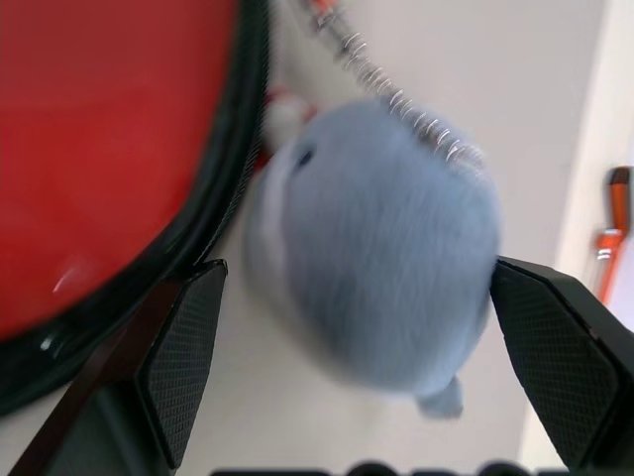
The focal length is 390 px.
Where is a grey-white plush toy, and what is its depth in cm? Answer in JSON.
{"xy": [387, 248], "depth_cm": 8.5}
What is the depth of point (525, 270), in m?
0.085
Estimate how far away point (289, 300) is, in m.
0.093
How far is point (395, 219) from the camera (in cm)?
8.5
